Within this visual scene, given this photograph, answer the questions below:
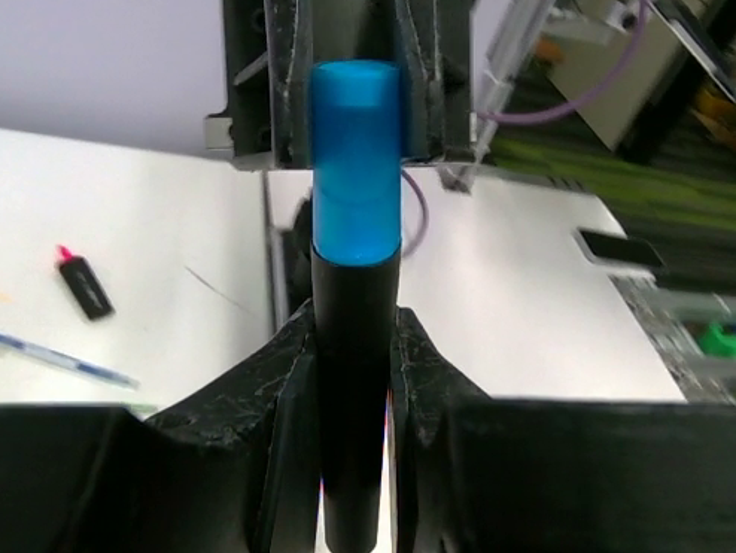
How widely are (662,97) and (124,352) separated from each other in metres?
3.276

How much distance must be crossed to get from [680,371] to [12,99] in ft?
3.016

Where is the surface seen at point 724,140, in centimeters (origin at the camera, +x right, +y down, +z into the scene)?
(258.9, -98.2, 411.0)

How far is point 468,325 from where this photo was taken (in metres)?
0.703

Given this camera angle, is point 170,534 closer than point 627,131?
Yes

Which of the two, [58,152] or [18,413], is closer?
[18,413]

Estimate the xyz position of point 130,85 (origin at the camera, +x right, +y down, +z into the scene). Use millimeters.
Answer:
(-308, -247, 751)

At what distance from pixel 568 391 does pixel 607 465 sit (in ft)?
2.259

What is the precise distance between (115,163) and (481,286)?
49.2cm

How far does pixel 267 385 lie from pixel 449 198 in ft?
2.706

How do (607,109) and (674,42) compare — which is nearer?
(674,42)

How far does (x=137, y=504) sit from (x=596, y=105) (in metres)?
3.830

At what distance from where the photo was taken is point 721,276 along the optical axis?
8.758 feet

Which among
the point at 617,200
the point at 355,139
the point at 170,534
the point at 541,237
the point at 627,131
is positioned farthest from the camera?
the point at 627,131

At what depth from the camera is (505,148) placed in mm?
2947

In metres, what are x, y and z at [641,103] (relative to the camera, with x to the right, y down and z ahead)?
(1.505, -0.950, 3.128)

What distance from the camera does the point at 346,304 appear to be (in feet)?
0.353

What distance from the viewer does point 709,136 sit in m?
4.134

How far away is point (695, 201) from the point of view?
3184 millimetres

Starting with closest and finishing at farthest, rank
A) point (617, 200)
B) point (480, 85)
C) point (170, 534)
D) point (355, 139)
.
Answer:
point (170, 534), point (355, 139), point (480, 85), point (617, 200)

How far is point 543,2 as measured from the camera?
0.720 m

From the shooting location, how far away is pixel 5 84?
72.1 cm

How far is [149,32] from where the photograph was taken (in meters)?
0.708
